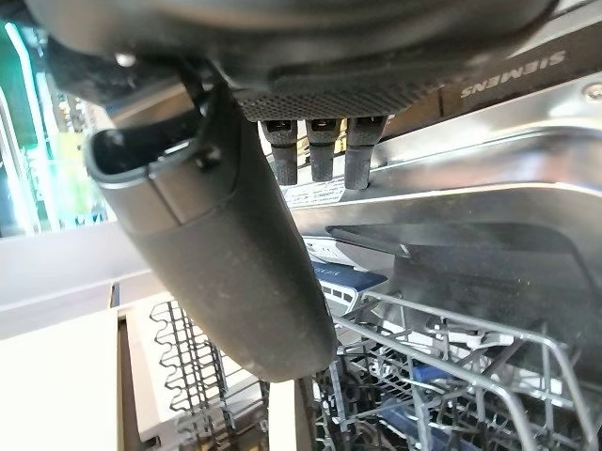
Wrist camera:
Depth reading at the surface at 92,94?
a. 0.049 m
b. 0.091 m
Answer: a
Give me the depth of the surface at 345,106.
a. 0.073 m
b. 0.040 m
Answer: a
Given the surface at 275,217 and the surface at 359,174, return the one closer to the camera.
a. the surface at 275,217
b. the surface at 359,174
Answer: a
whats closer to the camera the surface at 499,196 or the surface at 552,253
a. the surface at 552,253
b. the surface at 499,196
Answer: b
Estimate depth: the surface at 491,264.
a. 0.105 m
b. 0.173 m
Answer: b
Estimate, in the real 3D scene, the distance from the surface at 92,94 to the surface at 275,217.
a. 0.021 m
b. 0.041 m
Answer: b
